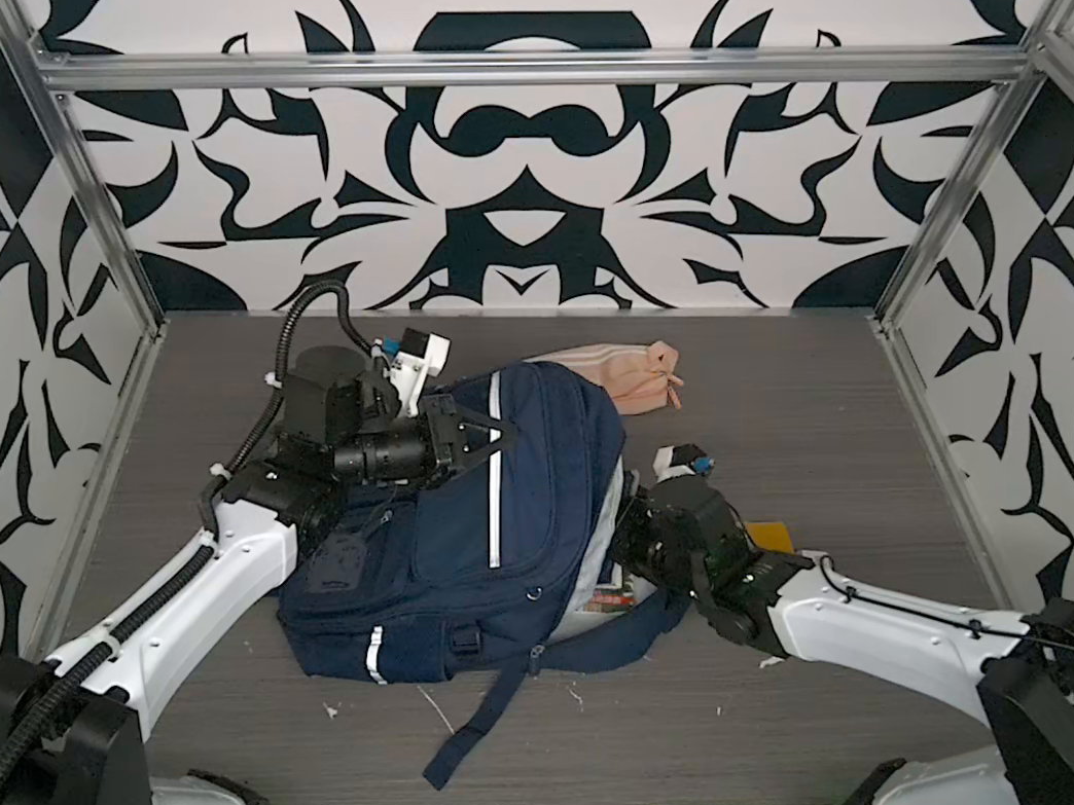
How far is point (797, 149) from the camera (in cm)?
107.0
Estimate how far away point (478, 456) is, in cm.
74.5
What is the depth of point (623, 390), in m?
1.129
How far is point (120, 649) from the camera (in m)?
0.458
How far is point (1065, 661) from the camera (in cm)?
49.4
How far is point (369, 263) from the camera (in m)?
1.220
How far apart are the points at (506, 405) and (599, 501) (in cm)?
13.2
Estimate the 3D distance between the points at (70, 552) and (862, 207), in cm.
121.2
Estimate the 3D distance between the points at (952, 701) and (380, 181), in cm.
90.5
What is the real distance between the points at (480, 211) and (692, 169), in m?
0.311
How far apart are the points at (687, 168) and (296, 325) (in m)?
0.707
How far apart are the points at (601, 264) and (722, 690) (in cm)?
65.5
